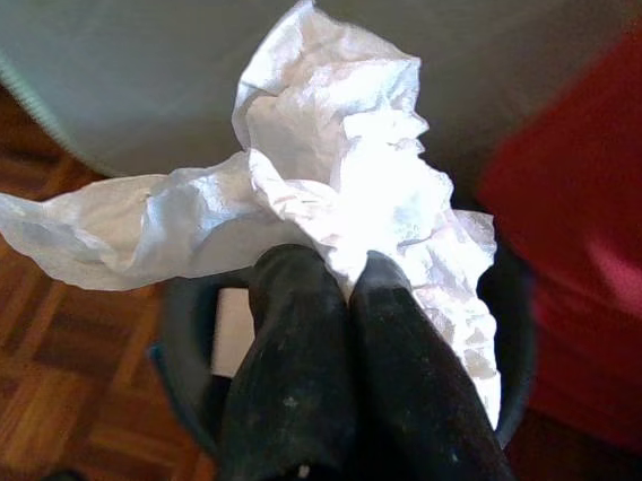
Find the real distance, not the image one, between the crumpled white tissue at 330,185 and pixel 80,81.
Roughly 55 cm
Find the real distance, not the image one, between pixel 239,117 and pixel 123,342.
Roughly 61 cm
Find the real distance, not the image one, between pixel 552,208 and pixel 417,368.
Roughly 28 cm
